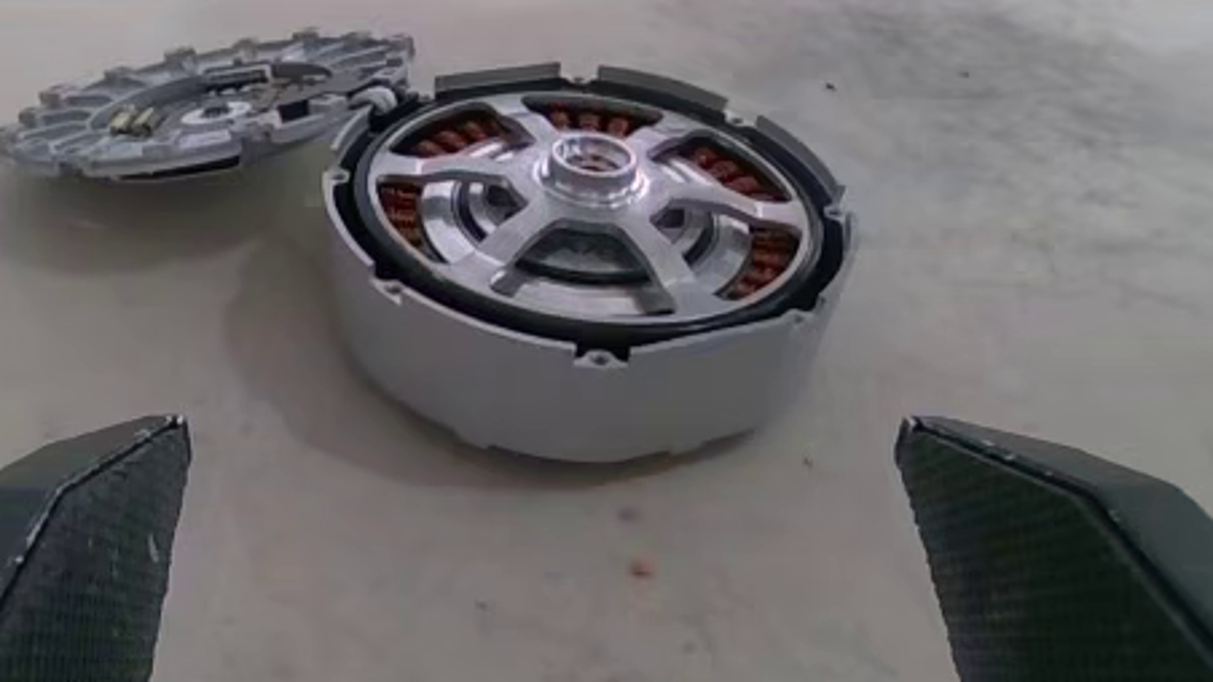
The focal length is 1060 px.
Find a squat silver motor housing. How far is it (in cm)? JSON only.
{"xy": [556, 350], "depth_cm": 15.8}
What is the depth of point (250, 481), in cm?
17.2
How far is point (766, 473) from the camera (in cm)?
17.8
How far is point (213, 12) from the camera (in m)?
0.295
